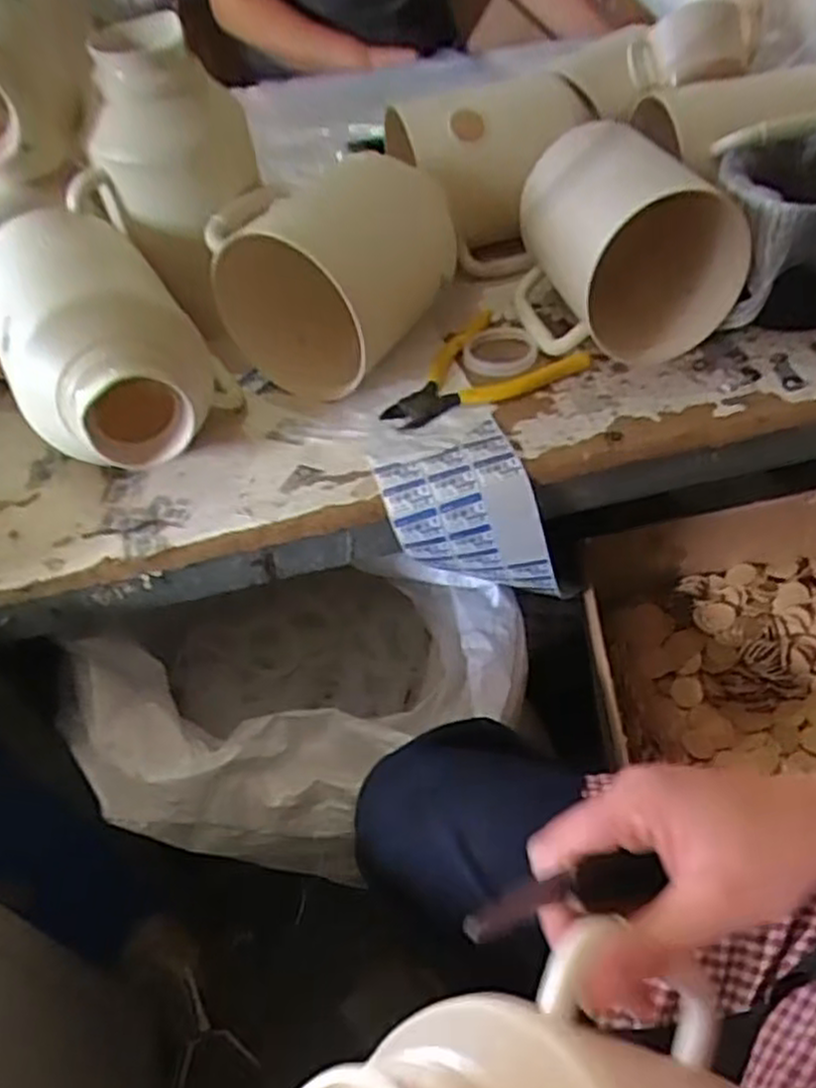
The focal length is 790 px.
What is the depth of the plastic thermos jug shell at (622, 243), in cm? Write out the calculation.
Edge pixels: (545, 152), (719, 326)
Actual size ≈ 20.6 cm
Apparent size = √((719 − 545)² + (326 − 152)²) = 246 px
Distance from the camera = focal length × actual size ÷ apparent size = 790 × 20.6 ÷ 246 = 66.2 cm
